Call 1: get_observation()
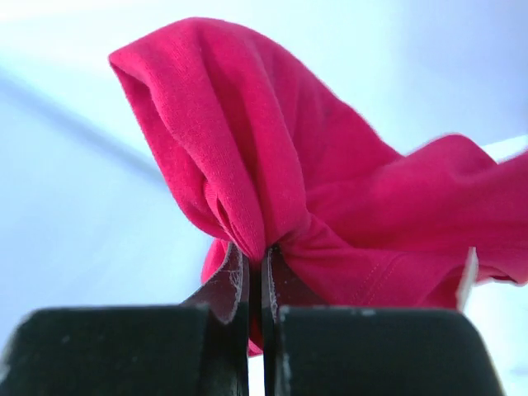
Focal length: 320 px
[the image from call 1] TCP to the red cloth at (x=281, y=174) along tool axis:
0.006 meters.
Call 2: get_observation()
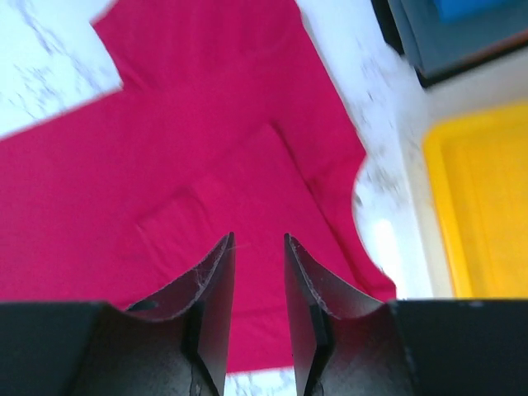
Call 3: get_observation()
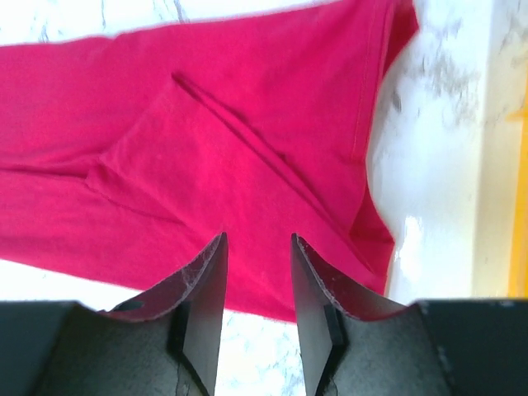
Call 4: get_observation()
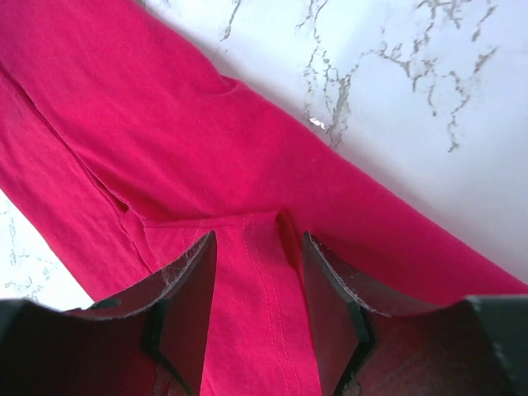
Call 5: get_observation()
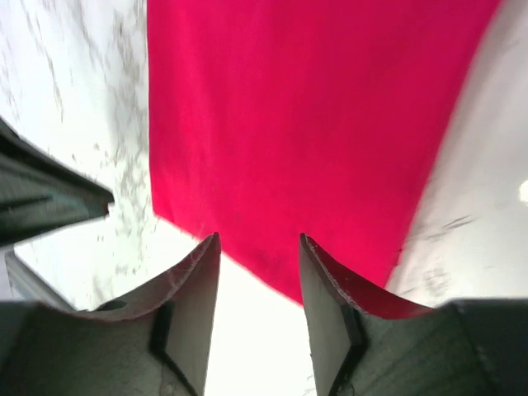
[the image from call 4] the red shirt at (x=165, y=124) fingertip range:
0.096 meters.
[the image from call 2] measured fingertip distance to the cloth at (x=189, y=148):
0.221 meters.
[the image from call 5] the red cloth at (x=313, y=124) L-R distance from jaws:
0.035 meters right.
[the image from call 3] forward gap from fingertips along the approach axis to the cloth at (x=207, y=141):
0.102 meters.
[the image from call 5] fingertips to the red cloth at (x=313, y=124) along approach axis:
0.087 meters.
